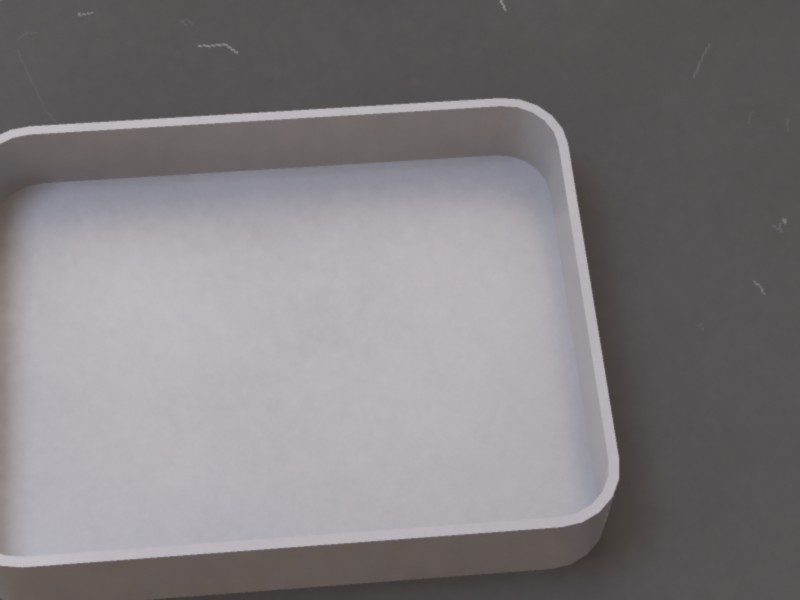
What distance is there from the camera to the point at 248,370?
40.0 centimetres

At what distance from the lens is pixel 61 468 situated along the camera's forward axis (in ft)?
1.271

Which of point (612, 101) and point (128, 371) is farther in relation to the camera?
point (612, 101)

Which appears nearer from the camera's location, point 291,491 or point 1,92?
point 291,491

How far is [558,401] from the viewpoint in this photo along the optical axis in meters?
0.398

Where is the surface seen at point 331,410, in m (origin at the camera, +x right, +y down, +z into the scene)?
(-0.015, 0.024, 0.395)

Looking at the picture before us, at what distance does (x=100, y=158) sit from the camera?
0.416 m

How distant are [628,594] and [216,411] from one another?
97 millimetres

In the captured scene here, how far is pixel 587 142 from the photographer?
0.436m

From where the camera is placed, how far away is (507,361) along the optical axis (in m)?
0.402

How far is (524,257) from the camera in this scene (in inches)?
16.37

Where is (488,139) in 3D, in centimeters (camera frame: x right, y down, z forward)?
(2.1, -3.8, 42.4)

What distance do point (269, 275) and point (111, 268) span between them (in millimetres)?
36

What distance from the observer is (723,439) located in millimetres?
397

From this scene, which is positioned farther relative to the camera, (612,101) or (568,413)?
(612,101)

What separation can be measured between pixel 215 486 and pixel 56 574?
4.2 cm
